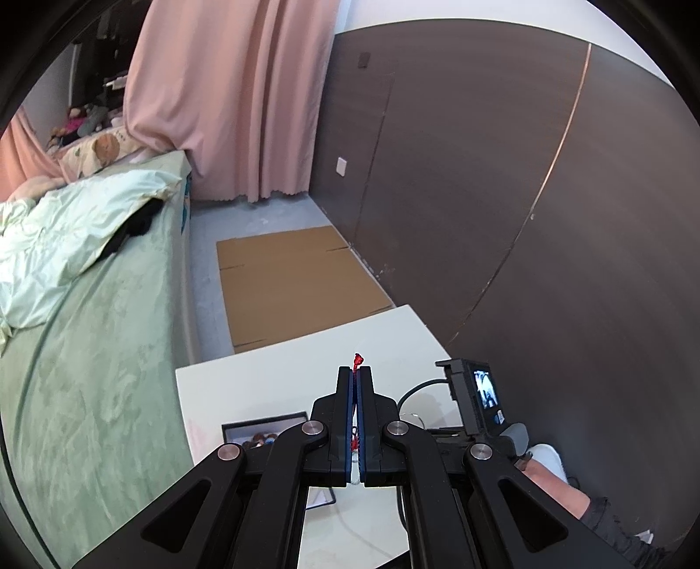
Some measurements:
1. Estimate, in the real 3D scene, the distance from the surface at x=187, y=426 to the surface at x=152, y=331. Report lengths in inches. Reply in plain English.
Best guess: 8 inches.
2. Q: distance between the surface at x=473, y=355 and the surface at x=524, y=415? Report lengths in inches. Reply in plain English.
11 inches
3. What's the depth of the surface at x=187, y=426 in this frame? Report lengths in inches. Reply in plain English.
Somewhere near 12 inches.
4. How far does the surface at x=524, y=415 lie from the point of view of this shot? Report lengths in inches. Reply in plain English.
Close to 26 inches.
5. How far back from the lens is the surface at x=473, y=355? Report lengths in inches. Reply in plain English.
It's 33 inches away.
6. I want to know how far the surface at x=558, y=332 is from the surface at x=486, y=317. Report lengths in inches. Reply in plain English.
Straight line: 10 inches.
